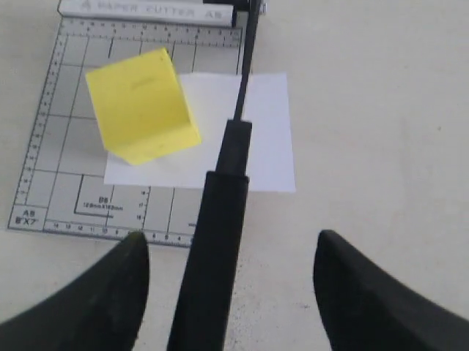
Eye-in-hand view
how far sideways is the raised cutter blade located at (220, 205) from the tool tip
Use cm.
left by 0.4 cm
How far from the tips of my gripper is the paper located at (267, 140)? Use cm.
approximately 22.5 cm
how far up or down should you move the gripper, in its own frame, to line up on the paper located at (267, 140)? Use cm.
down by 2.8 cm
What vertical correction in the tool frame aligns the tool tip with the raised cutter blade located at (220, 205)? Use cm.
up by 0.7 cm
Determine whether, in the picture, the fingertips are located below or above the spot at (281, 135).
below
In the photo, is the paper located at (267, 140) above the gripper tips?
yes
